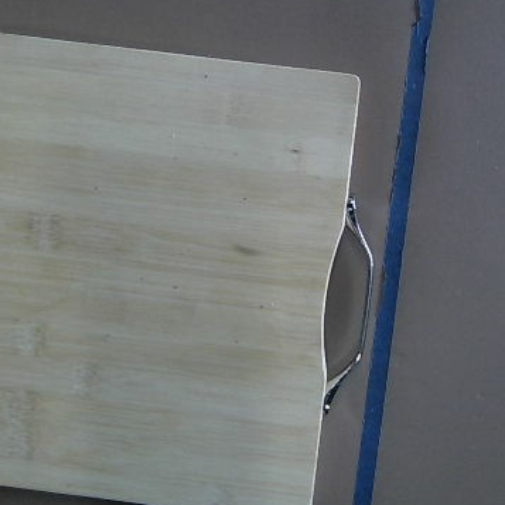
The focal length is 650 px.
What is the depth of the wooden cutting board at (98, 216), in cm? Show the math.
True span ≈ 24.4 cm
Opposite edges: (67, 493), (118, 49)
Span in pixels = √((118 − 67)² + (493 − 49)²) = 447 px
Depth = focal length × true span ÷ span in pixels = 650 × 24.4 ÷ 447 = 35.5 cm
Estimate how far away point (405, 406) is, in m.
0.363
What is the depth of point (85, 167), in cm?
35.0
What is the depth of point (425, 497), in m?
0.363
